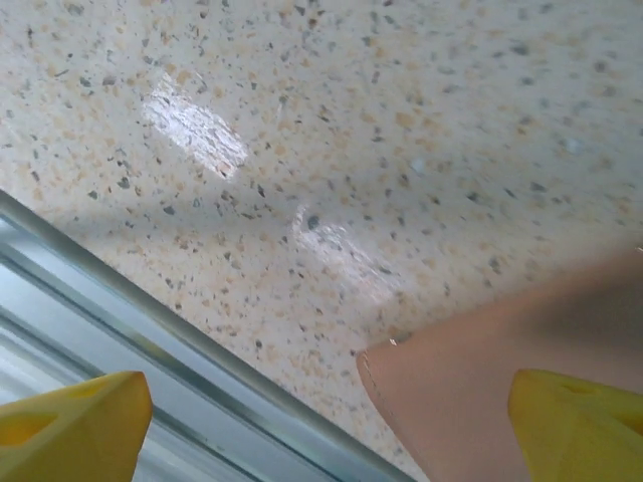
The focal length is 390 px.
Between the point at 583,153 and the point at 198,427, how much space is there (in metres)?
0.171

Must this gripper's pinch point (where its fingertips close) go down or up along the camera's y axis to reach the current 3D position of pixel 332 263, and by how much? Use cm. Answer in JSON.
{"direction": "up", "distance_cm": 2.8}

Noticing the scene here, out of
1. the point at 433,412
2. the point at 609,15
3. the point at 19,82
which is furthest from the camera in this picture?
the point at 433,412

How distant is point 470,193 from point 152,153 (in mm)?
98

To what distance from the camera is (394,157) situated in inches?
4.48

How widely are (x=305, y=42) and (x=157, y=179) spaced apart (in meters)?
0.062

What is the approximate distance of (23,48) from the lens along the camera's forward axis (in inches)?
4.48

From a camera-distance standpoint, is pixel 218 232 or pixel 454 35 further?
pixel 218 232

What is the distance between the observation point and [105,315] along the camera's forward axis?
14.8 centimetres

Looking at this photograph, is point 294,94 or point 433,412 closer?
point 294,94

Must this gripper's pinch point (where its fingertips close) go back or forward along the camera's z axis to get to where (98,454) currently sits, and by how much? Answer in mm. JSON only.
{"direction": "back", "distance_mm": 19}

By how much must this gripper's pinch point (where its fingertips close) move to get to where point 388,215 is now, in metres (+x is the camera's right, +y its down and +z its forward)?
(0.019, -0.044, 0.028)

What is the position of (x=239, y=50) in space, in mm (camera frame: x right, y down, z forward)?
(-23, -53, 107)

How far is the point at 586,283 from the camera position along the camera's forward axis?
122mm

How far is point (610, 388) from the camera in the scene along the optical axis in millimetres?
76

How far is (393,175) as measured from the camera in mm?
116

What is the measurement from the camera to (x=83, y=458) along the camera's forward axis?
7.0 centimetres

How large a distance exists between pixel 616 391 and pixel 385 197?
7.2cm

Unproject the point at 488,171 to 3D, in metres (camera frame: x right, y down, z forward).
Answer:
(0.047, -0.021, 0.112)

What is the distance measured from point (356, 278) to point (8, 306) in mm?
137

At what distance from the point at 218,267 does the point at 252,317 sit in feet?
0.074

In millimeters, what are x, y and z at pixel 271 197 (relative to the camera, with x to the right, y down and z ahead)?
(-16, -15, 123)

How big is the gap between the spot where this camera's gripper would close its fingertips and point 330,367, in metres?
0.056

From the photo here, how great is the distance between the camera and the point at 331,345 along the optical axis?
5.66 inches

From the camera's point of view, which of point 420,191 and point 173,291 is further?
point 173,291

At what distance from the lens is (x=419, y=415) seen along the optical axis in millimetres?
150

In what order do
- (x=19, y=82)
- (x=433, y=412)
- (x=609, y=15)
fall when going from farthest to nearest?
(x=433, y=412) → (x=19, y=82) → (x=609, y=15)
